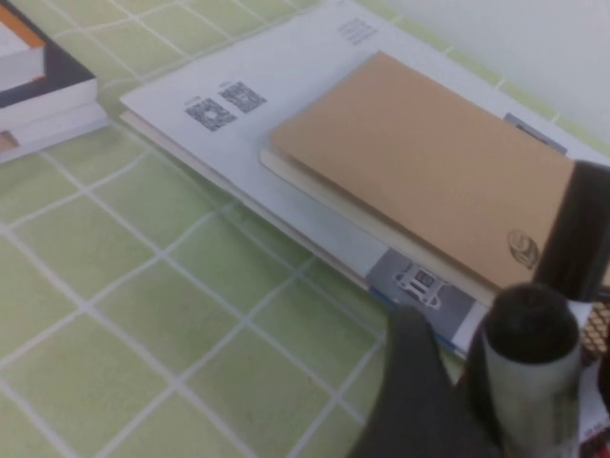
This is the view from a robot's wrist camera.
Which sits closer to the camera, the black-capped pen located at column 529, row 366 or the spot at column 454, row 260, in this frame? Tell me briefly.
Looks like the black-capped pen located at column 529, row 366.
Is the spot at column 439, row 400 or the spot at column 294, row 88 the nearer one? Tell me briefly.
The spot at column 439, row 400 is nearer.
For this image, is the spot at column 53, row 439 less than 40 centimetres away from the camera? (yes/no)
yes
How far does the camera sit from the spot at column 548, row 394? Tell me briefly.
10.5 centimetres, roughly.
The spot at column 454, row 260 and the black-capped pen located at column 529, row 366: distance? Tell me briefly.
15.6 centimetres or so.
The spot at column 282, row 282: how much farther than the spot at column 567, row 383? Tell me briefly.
About 15.4 centimetres.
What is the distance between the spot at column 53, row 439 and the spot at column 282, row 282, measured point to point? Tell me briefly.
I get 11.0 centimetres.
